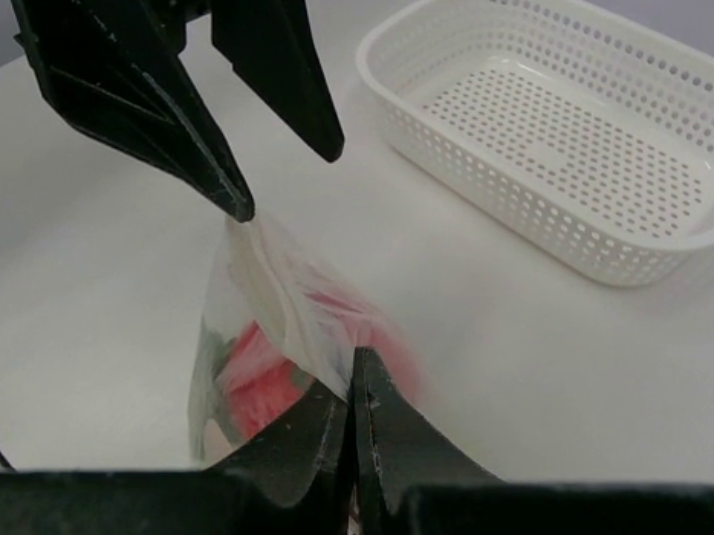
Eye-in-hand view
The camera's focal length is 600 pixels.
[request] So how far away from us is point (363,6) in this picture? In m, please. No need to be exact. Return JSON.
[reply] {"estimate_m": 0.74}
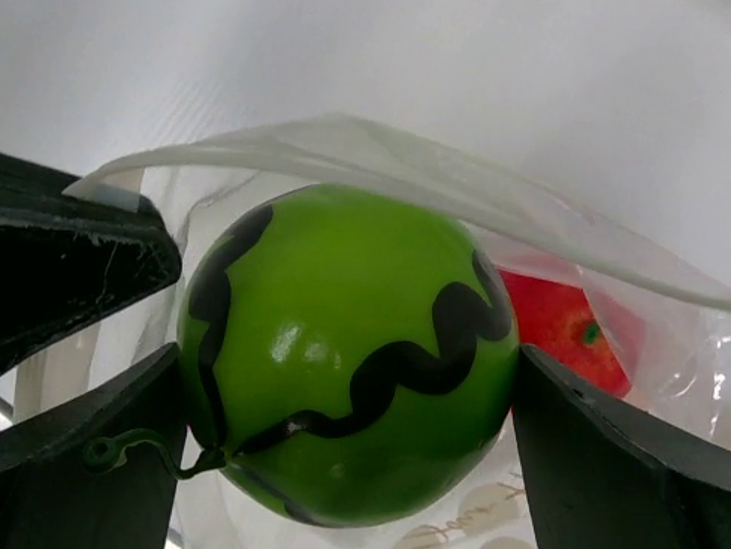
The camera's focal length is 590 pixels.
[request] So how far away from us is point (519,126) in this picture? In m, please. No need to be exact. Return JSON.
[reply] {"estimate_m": 0.30}
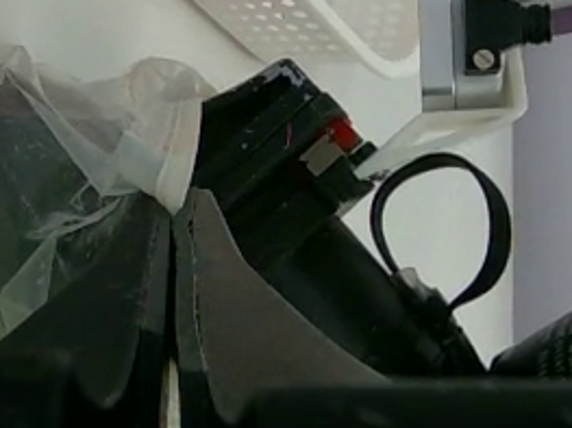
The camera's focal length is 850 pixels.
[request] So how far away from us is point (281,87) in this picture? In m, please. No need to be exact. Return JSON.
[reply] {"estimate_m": 0.20}
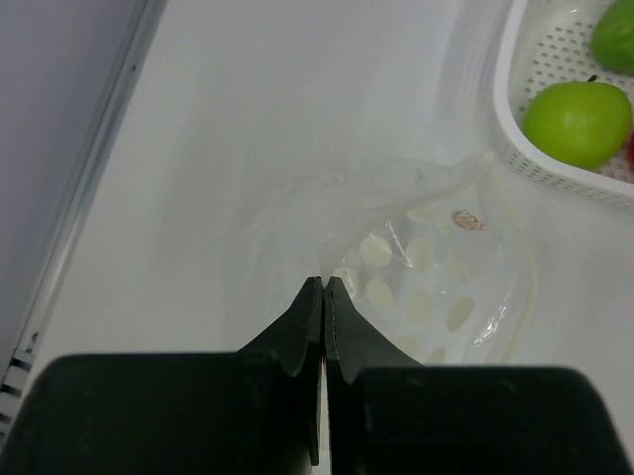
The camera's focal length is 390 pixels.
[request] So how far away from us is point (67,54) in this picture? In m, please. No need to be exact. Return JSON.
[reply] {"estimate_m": 0.43}
